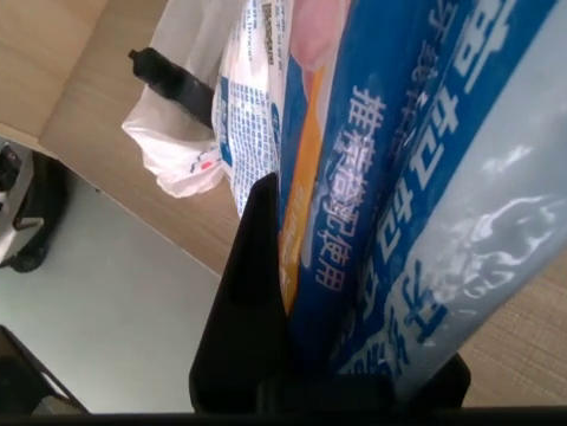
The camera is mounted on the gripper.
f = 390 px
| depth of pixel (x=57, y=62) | 66 centimetres |
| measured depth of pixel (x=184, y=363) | 125 centimetres |
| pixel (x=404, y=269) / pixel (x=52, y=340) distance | 187 centimetres |
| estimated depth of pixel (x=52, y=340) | 156 centimetres |
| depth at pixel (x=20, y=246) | 164 centimetres |
